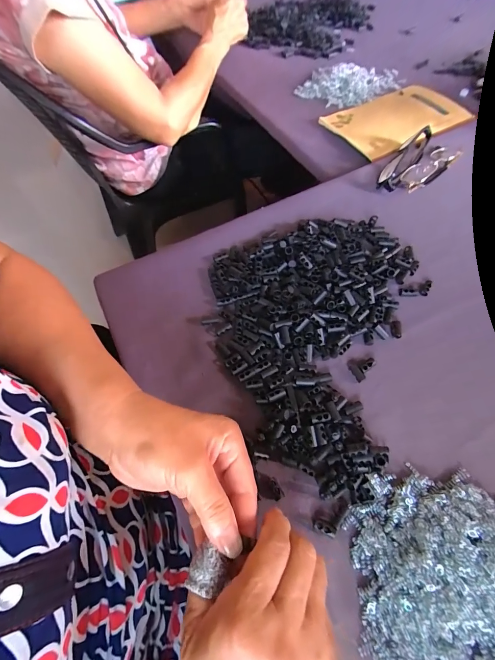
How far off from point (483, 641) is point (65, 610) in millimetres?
283

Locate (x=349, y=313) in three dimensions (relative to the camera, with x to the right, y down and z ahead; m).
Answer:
(0.110, -0.017, 0.331)

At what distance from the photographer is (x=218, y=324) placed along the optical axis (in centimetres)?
34.2

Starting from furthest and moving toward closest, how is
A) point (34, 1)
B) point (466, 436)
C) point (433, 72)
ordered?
point (433, 72) > point (34, 1) > point (466, 436)

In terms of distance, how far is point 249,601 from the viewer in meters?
0.163

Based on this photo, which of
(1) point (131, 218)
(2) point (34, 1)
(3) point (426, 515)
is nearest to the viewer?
(3) point (426, 515)

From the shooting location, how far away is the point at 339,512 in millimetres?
258

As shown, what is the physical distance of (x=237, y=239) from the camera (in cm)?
40.2

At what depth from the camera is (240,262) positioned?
1.202 feet

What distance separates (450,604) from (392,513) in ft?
0.197

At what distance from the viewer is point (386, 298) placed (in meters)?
0.343

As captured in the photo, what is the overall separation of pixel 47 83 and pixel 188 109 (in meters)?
0.223

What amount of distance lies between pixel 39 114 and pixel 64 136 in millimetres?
47

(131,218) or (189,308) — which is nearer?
(189,308)

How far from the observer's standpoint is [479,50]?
2.122ft

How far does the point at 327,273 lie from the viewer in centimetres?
35.0

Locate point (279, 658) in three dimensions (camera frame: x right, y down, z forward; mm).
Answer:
(16, 162, 152)

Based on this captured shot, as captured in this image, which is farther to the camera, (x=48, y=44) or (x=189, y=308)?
(x=48, y=44)

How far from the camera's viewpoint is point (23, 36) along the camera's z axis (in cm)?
39.4

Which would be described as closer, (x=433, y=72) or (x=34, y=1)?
(x=34, y=1)

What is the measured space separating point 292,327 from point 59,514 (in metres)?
0.241

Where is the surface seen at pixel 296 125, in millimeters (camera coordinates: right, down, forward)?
(89, -371, 560)

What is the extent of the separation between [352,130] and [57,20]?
434 mm
